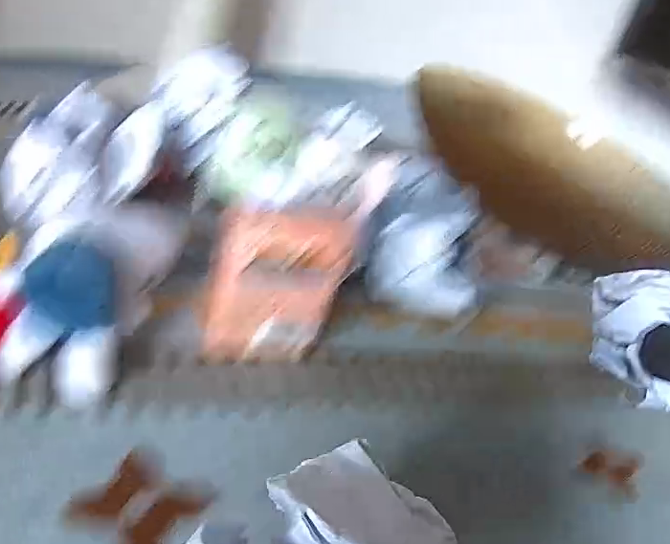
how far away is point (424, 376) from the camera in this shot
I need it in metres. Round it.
0.25 metres

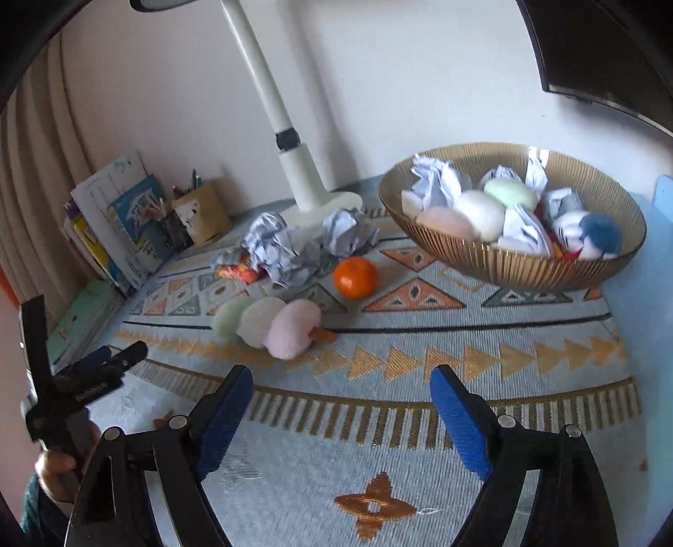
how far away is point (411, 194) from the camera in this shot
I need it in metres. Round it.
0.22 metres

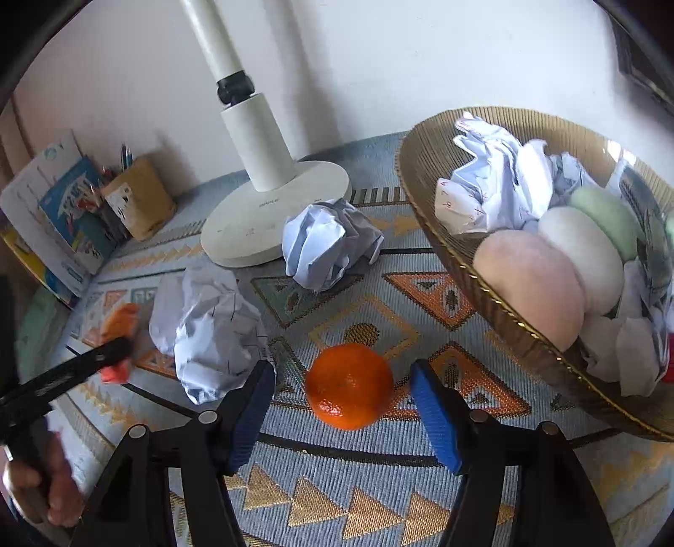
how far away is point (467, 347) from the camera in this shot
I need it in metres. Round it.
0.12 metres

